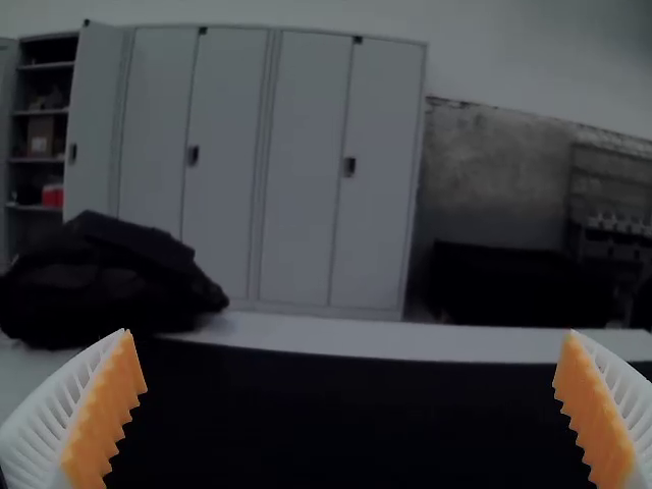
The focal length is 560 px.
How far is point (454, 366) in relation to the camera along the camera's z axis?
2.959ft

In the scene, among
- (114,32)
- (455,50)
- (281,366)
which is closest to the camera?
(281,366)

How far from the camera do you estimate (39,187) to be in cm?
360.1

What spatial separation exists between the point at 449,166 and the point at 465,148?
0.605 feet

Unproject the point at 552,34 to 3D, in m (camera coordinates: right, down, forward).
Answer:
(1.594, -1.783, 3.959)

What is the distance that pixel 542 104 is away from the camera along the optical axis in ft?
13.332

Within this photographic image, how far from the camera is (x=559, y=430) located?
2.210 feet

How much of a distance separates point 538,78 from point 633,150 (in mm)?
1069

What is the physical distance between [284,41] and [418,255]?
1.874 meters

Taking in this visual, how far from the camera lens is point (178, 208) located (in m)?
3.479

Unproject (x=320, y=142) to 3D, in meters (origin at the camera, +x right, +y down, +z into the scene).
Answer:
(-0.220, -0.701, 3.454)

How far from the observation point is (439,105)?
13.106 ft

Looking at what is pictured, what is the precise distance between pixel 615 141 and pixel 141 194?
12.166 feet

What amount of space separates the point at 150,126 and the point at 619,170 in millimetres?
3666

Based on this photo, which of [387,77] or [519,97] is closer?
[387,77]

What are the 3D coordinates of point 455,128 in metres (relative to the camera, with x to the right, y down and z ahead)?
(0.745, -0.933, 4.039)

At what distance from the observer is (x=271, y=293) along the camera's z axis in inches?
143.68

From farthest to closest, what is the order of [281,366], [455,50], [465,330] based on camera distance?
[455,50] > [465,330] > [281,366]

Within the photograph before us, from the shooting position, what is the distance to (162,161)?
3.407 meters

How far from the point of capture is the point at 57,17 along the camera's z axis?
3.528 m

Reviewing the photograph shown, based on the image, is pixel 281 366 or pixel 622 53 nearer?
pixel 281 366

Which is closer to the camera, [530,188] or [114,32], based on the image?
[114,32]

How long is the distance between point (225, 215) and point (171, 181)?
427mm
